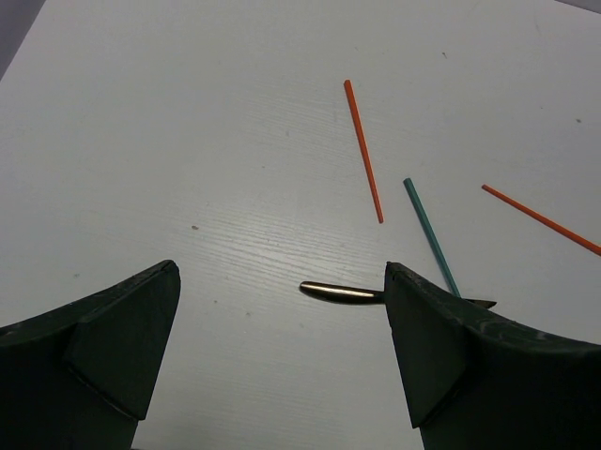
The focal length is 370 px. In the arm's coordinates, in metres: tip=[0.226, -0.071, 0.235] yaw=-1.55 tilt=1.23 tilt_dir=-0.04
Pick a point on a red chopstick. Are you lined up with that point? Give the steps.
Red chopstick: at (347, 83)
Where the gripper would land, going straight down: (248, 321)
Gap right in the image ≈ 0.109 m
Gap up in the image ≈ 0.291 m
Image right, in the arm's axes = (cos(yaw), sin(yaw)) = (cos(-1.55), sin(-1.55)) = (0.021, -1.000)
Image up, in the arm's axes = (-sin(yaw), cos(yaw)) = (1.000, 0.021)
Move = gap right · image right + gap up · image up = 0.109 · (0.021, -1.000) + 0.291 · (1.000, 0.021) = (0.293, -0.103) m
Goal = tip + move = (0.226, -0.071) + (0.293, -0.103) = (0.519, -0.174) m
Length of the move = √(0.293² + (-0.103)²) = 0.311 m
Lined up (within 0.02 m)? 0.311 ≥ 0.02, so no
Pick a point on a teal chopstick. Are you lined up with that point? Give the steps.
Teal chopstick: at (408, 182)
Where the gripper would land, going straight down: (248, 321)
Gap right in the image ≈ 0.176 m
Gap up in the image ≈ 0.160 m
Image right, in the arm's axes = (cos(yaw), sin(yaw)) = (cos(-1.55), sin(-1.55)) = (0.021, -1.000)
Image up, in the arm's axes = (-sin(yaw), cos(yaw)) = (1.000, 0.021)
Move = gap right · image right + gap up · image up = 0.176 · (0.021, -1.000) + 0.160 · (1.000, 0.021) = (0.164, -0.173) m
Goal = tip + move = (0.226, -0.071) + (0.164, -0.173) = (0.390, -0.244) m
Length of the move = √(0.164² + (-0.173)²) = 0.238 m
Lined up (within 0.02 m)? 0.238 ≥ 0.02, so no
